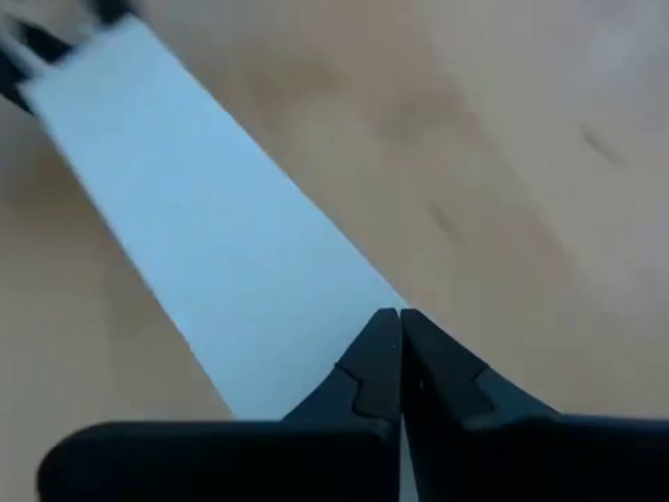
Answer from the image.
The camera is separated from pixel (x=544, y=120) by 17.2 cm.
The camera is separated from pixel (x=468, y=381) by 6.9 cm.
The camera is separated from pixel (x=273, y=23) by 21.4 cm.
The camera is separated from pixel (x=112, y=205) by 13.1 cm.
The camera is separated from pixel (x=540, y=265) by 15.3 cm.
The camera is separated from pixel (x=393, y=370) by 7.4 cm.
